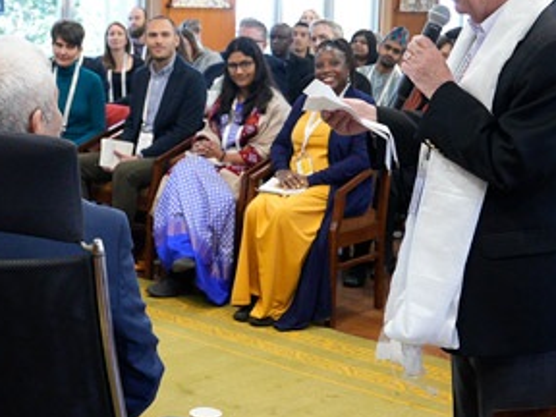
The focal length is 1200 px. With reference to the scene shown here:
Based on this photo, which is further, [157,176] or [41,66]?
[157,176]

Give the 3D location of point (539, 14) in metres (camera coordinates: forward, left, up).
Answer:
(2.44, -0.52, 0.39)

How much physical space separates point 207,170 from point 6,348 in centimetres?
434

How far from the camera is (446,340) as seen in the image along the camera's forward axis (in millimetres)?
2520

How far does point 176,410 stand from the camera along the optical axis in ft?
13.7

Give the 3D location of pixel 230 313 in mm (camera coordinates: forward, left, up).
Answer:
(5714, 227, -500)

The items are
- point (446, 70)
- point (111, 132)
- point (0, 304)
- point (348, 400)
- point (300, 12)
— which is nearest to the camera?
point (0, 304)

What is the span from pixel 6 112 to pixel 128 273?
1.14 ft

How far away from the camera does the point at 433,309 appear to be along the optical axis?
2500mm

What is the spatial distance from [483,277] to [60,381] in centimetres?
108

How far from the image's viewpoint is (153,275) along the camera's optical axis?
20.8 ft

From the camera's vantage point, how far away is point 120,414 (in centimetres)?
175

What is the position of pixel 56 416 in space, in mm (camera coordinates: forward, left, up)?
(1724, 320, -301)

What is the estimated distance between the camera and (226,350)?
5.04 meters

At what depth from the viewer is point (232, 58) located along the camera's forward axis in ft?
20.0

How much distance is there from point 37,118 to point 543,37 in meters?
1.02

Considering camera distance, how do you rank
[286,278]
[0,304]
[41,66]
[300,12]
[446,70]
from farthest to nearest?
[300,12] → [286,278] → [446,70] → [41,66] → [0,304]

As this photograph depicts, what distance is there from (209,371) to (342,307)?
4.46 ft

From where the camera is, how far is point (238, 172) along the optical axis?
610 centimetres

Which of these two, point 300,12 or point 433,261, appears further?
point 300,12

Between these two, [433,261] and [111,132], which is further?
[111,132]

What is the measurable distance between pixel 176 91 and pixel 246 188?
851 millimetres

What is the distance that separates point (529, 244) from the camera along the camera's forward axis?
2.47 m
